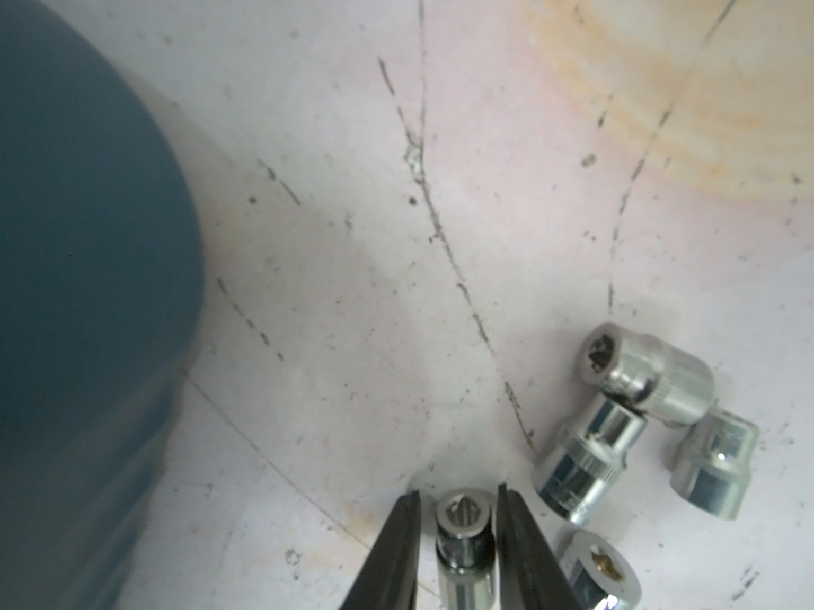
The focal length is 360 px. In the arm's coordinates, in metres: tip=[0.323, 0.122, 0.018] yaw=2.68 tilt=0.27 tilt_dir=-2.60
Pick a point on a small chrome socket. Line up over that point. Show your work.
Small chrome socket: at (466, 555)
Where the gripper would land: (456, 514)
Error right in the picture ≈ 0.000 m
Error up in the picture ≈ -0.003 m
Picture right, in the arm's axes = (cos(yaw), sin(yaw)) = (cos(2.68), sin(2.68)) = (-0.895, 0.445)
Picture up, in the arm's axes = (-sin(yaw), cos(yaw)) = (-0.445, -0.895)
Move = error right · picture right + error up · picture up = 0.000 · (-0.895, 0.445) + (-0.003) · (-0.445, -0.895) = (0.001, 0.003) m
New position = tip + move = (0.323, 0.122) + (0.001, 0.003) = (0.324, 0.125) m
Distance to move = √(0.001² + 0.003²) = 0.003 m
Already lined up (within 0.02 m)? 0.003 < 0.02, so yes
